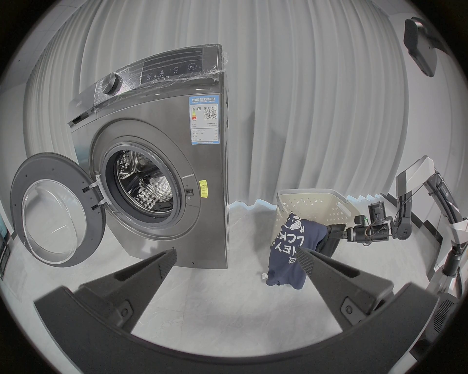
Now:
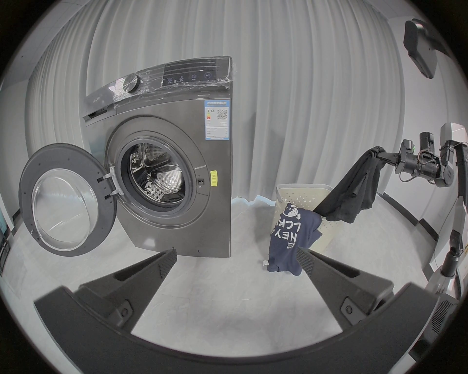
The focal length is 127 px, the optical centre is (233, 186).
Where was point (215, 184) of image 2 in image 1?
[205, 195]
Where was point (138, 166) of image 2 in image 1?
[130, 171]
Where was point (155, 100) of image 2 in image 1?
[134, 101]
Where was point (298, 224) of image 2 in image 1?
[301, 238]
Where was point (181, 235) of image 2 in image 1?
[173, 247]
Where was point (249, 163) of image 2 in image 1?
[248, 165]
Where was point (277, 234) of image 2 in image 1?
[278, 247]
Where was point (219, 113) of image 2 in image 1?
[207, 111]
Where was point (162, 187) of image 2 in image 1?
[155, 193]
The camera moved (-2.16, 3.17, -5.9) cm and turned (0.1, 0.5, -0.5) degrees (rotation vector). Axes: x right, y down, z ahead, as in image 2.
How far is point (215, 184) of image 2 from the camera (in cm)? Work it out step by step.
Same point in image 1: (205, 195)
Lens distortion: small
Without the rotation = (205, 195) rotated by (-0.1, -0.5, 0.5) degrees = (204, 195)
Disparity in x = 204 − 215 = -11 px
Pixels from centre = 204 − 233 = -29 px
Depth = (focal length × move right − pixels from centre × move ahead) / disparity = (127 × (-2.16) − (-29) × (-5.9)) / (-11) = (-274.32 − 171.1) / (-11) = -445.42 / (-11) = 40.5 cm
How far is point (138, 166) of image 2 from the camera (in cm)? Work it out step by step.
Same point in image 1: (130, 171)
Lens distortion: too large to triangulate
Depth by eye ≈ 65.8 cm
